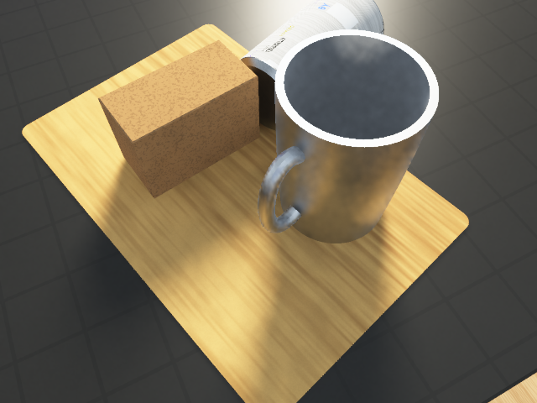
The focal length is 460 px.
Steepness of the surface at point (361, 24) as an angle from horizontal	45 deg
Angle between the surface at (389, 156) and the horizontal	89 deg
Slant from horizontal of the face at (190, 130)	90 deg
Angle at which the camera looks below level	58 deg
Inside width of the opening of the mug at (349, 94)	8 centimetres
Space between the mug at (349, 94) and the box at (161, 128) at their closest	4 centimetres
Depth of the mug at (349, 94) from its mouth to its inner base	11 centimetres
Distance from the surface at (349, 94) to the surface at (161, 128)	12 centimetres
